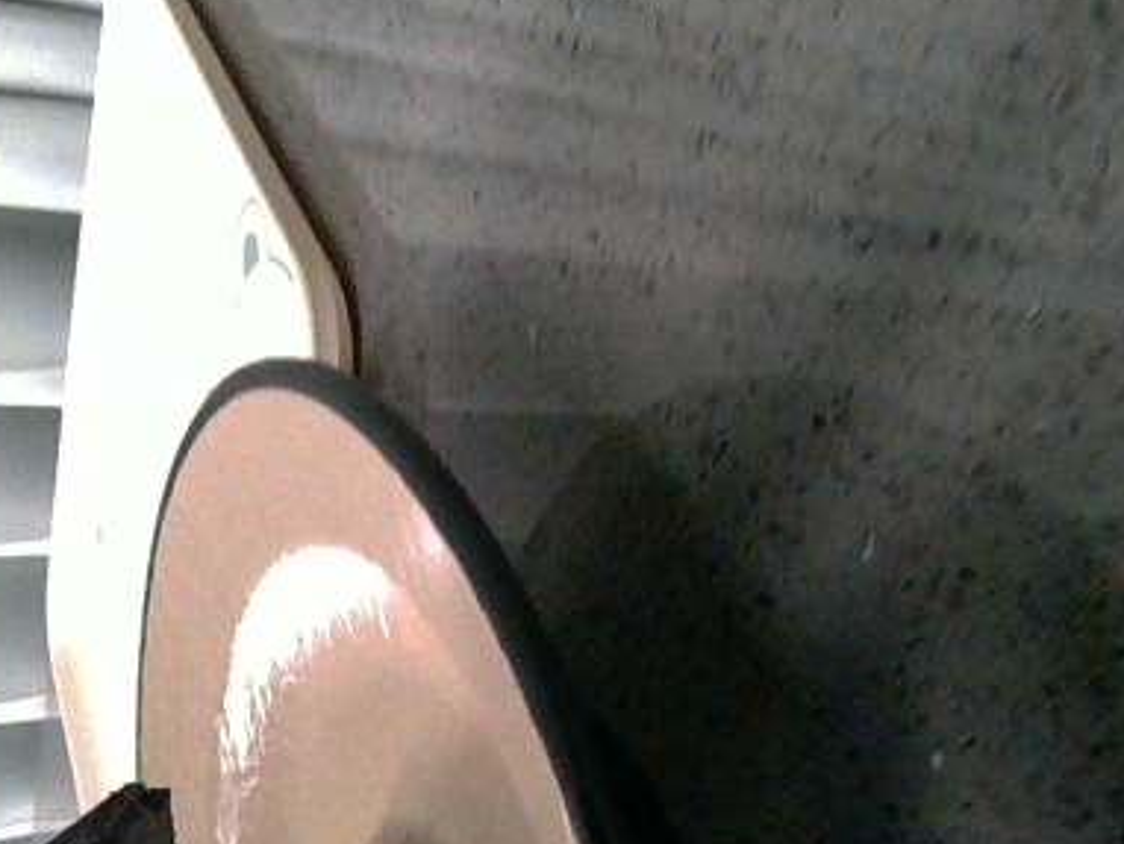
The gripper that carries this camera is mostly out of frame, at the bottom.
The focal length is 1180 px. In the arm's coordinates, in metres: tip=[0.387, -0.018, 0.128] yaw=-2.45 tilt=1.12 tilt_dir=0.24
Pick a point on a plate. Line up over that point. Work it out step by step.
Plate: at (357, 707)
Going straight down, the gripper lands at: (1028, 747)
Error right in the picture ≈ -0.127 m
Error up in the picture ≈ -0.022 m (measured in the arm's xy plane; from this camera angle, the point appears above the landing spot)
Picture right, in the arm's axes = (cos(yaw), sin(yaw)) = (cos(-2.45), sin(-2.45)) = (-0.770, -0.638)
Picture up, in the arm's axes = (-sin(yaw), cos(yaw)) = (0.638, -0.770)
Move = error right × picture right + error up × picture up = -0.127 × (-0.770, -0.638) + (-0.022) × (0.638, -0.770) = (0.084, 0.098) m
New position = tip + move = (0.387, -0.018) + (0.084, 0.098) = (0.471, 0.080) m
Length of the move = √(0.084² + 0.098²) = 0.129 m
Lined up to begin with (within 0.02 m)? 0.129 ≥ 0.02, so no
